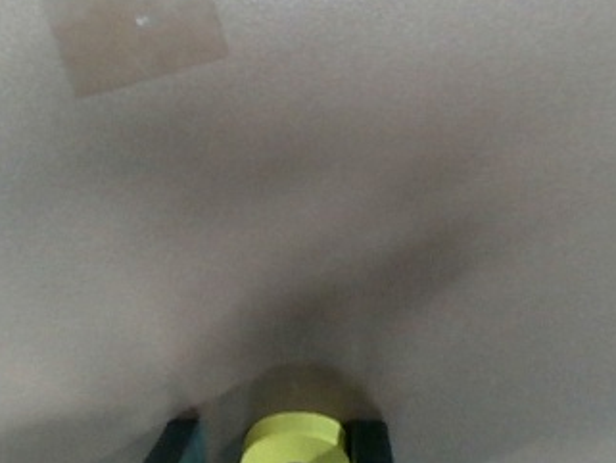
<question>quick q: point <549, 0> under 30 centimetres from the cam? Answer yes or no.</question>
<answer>Yes.</answer>
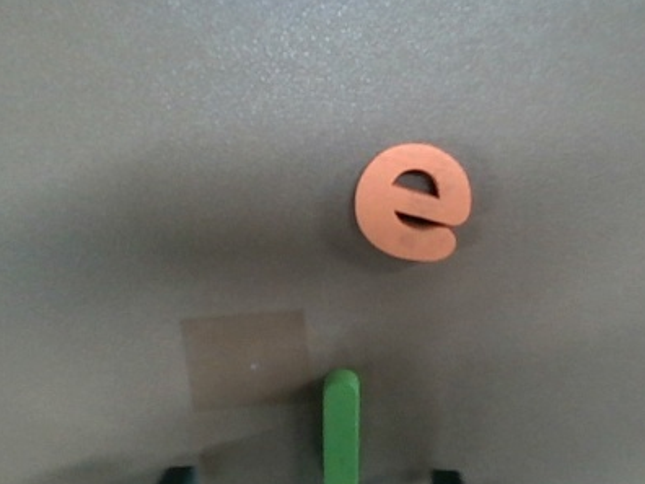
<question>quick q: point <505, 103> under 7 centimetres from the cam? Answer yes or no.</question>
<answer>No.</answer>
